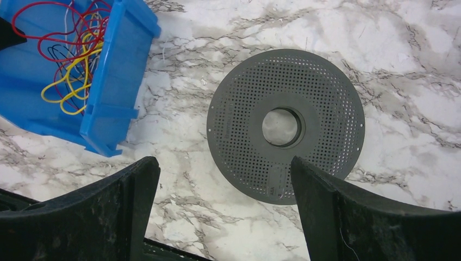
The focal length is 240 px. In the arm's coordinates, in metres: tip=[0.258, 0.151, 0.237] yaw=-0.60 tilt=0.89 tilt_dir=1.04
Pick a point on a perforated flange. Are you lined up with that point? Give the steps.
Perforated flange: at (287, 80)
Where the gripper would land, going straight down: (240, 148)
Error right in the picture ≈ 0.061 m
Error up in the picture ≈ 0.086 m
Picture right, in the arm's axes = (cos(yaw), sin(yaw)) = (cos(-0.60), sin(-0.60)) = (0.825, -0.565)
Picture up, in the arm's axes = (-sin(yaw), cos(yaw)) = (0.565, 0.825)
Move = error right * picture right + error up * picture up = 0.061 * (0.825, -0.565) + 0.086 * (0.565, 0.825) = (0.099, 0.036) m
New position = tip + move = (0.258, 0.151) + (0.099, 0.036) = (0.357, 0.187) m
Length of the move = sqrt(0.099^2 + 0.036^2) = 0.105 m
Lined up (within 0.02 m)? 0.105 >= 0.02, so no
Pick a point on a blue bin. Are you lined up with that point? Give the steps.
Blue bin: at (95, 130)
Where the gripper would land, going straight down: (240, 148)
Error right in the picture ≈ -0.178 m
Error up in the picture ≈ 0.025 m
Picture right, in the arm's axes = (cos(yaw), sin(yaw)) = (cos(-0.60), sin(-0.60)) = (0.825, -0.565)
Picture up, in the arm's axes = (-sin(yaw), cos(yaw)) = (0.565, 0.825)
Move = error right * picture right + error up * picture up = -0.178 * (0.825, -0.565) + 0.025 * (0.565, 0.825) = (-0.133, 0.121) m
New position = tip + move = (0.258, 0.151) + (-0.133, 0.121) = (0.125, 0.272) m
Length of the move = sqrt((-0.133)^2 + 0.121^2) = 0.180 m
Lined up (within 0.02 m)? 0.180 >= 0.02, so no
